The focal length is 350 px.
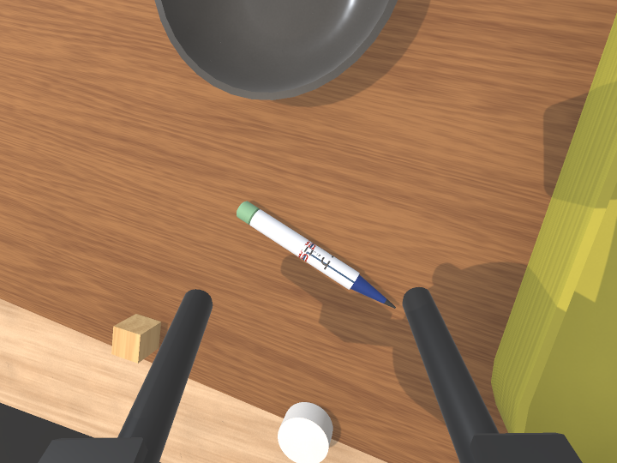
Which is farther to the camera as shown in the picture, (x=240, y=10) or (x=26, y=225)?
(x=26, y=225)

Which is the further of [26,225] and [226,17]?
[26,225]

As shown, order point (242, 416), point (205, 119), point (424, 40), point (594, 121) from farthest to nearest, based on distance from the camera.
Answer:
point (242, 416), point (205, 119), point (424, 40), point (594, 121)

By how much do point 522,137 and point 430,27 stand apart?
62 millimetres

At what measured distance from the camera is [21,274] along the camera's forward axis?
230 millimetres

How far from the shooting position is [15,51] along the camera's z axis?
0.203 meters

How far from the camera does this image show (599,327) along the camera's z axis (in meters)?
0.150

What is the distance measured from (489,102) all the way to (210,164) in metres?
0.137

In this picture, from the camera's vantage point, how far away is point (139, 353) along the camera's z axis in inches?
7.67

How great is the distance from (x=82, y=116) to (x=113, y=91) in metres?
0.026

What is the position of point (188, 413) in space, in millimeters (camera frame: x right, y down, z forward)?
(-75, 114, 217)

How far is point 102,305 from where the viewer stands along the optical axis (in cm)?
21.8

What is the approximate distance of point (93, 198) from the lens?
0.206 meters

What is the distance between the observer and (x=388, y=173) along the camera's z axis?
0.536ft

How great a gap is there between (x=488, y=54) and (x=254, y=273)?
0.491 feet

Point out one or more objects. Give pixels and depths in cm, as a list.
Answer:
- block (135, 338): 19.3 cm
- pen (308, 251): 16.9 cm
- cap (305, 433): 18.2 cm

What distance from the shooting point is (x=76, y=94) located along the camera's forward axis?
7.78 inches

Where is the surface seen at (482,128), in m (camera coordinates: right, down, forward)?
(0.076, -0.045, 0.151)
